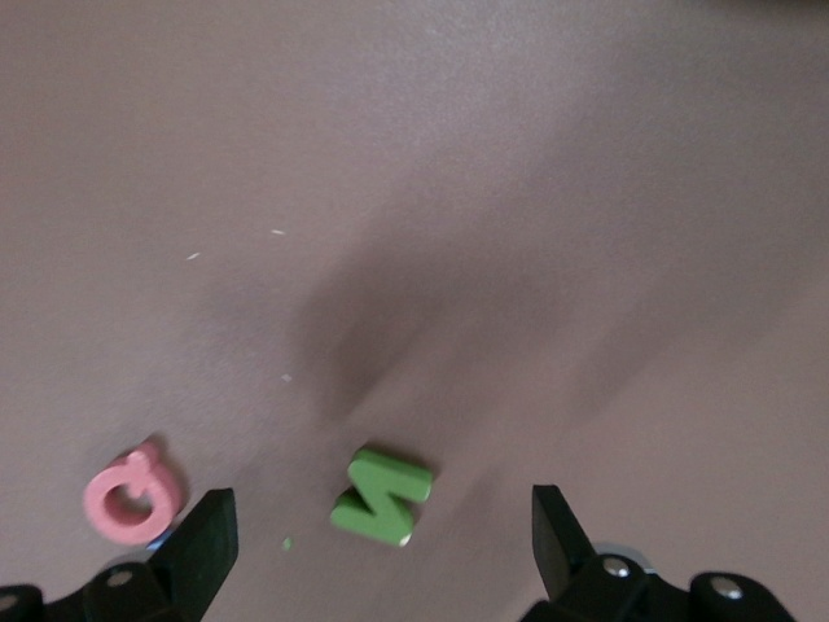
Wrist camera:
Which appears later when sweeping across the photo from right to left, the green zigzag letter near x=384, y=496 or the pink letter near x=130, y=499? The pink letter
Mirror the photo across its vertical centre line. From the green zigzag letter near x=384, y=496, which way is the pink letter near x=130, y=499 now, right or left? Right
